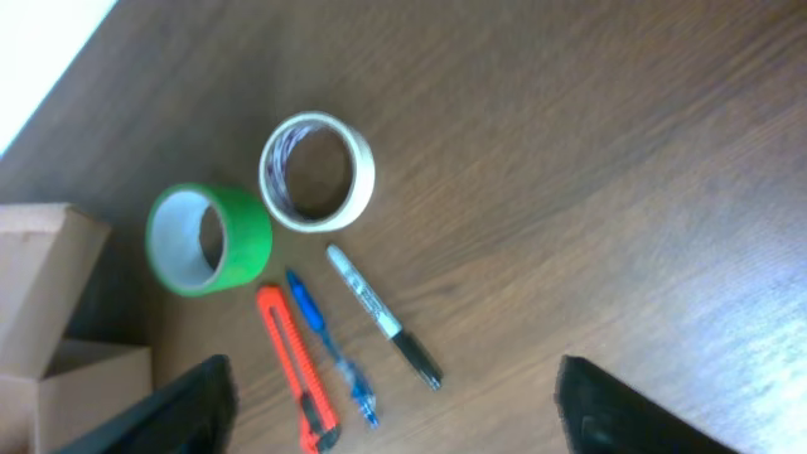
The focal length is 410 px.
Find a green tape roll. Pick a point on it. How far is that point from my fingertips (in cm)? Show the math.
Where the fingertips would meet: at (399, 376), depth ≈ 9.5 cm
Green tape roll: at (183, 270), depth ≈ 34.8 cm
Forward = object depth - fingertip depth = 34.8 - 9.5 = 25.3 cm
Right of the fingertips ≈ -18.5 cm
Down from the fingertips ≈ 0.4 cm
Straight-line distance = √(forward² + right² + down²) = √(25.3² + (-18.5)² + 0.4²) = 31.3 cm
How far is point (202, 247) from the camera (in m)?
0.380
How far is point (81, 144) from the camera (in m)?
0.433
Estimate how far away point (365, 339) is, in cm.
32.8
